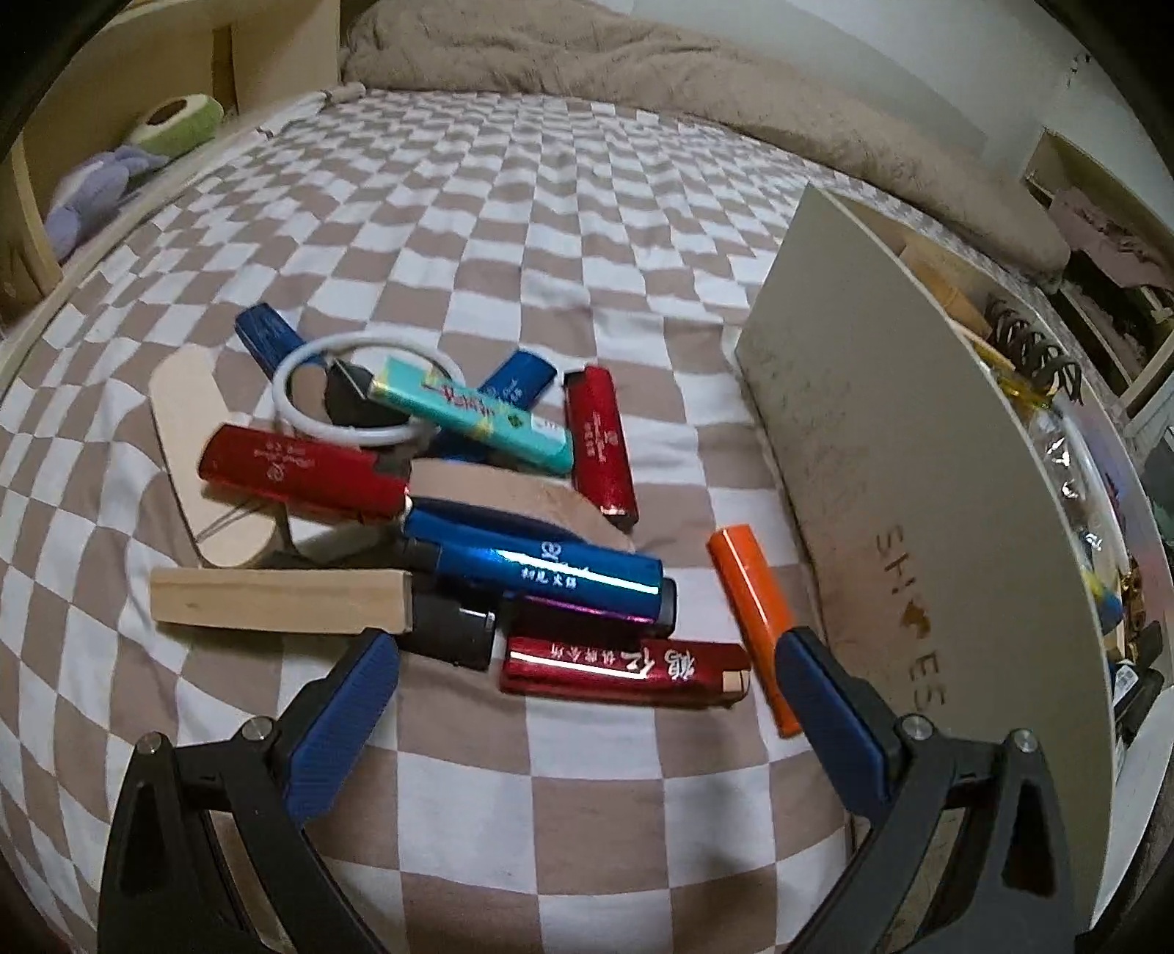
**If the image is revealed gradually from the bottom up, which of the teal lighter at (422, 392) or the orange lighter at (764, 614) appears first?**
the orange lighter

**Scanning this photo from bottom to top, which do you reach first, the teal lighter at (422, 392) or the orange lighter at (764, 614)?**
the orange lighter

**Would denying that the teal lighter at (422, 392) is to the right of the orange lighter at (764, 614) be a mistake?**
no

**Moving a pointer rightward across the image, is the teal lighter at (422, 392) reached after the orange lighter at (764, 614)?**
no

